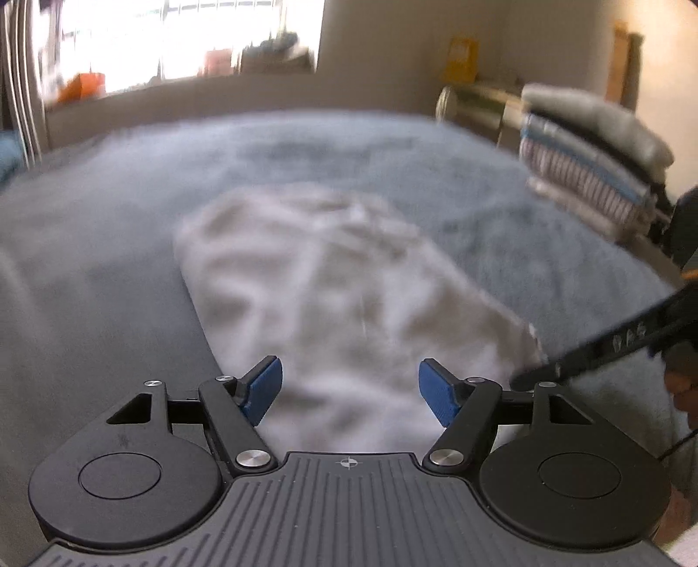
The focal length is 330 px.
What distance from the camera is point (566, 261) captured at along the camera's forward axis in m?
0.355

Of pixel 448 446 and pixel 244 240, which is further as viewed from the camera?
pixel 244 240

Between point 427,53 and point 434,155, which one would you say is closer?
point 434,155

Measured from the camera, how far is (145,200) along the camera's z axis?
353 millimetres

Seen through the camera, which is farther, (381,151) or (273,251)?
(381,151)

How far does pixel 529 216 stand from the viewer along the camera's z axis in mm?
444

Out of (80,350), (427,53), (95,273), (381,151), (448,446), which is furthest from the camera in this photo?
(427,53)

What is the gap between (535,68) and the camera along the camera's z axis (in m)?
1.368

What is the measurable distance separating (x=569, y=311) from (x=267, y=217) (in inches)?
12.04

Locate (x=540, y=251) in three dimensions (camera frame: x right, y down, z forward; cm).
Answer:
(24.0, -4.4, 36.1)

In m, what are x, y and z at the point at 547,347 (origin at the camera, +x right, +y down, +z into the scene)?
(0.170, 0.052, 0.241)

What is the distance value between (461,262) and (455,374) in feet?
0.489

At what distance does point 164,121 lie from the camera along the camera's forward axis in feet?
3.911

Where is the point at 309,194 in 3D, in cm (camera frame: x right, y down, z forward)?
(-3.9, -9.1, 31.2)

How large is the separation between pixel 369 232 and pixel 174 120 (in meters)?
1.446

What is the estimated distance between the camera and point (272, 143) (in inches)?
22.26

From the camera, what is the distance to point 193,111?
122.7cm

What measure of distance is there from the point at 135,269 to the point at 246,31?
2.096 m

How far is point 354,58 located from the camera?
4.414 feet

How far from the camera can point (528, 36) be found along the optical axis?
51.37 inches

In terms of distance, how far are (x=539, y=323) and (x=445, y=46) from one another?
1835 millimetres

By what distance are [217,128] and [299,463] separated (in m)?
0.787

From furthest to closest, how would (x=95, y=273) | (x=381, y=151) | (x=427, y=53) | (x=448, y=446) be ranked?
(x=427, y=53)
(x=381, y=151)
(x=95, y=273)
(x=448, y=446)
